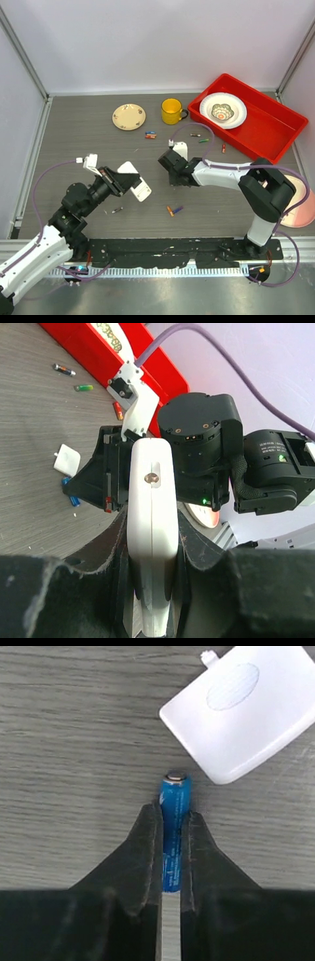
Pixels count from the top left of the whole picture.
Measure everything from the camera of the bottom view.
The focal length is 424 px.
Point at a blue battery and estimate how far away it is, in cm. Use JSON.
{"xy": [176, 794], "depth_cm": 14.2}
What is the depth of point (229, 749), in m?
0.140
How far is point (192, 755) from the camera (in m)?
0.142
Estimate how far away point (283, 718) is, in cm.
13.7
